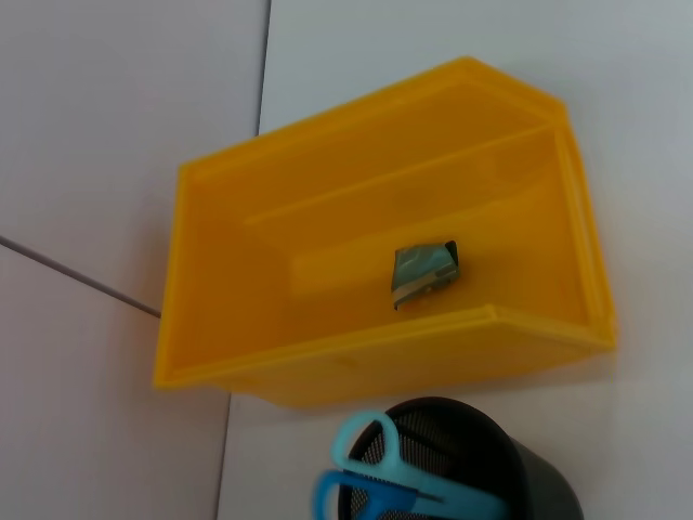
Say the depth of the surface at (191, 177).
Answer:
0.385 m
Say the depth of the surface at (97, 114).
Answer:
0.411 m
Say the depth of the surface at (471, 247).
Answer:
0.409 m
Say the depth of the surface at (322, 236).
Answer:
0.441 m
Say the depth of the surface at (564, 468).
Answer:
0.338 m
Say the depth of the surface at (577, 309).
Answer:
0.357 m
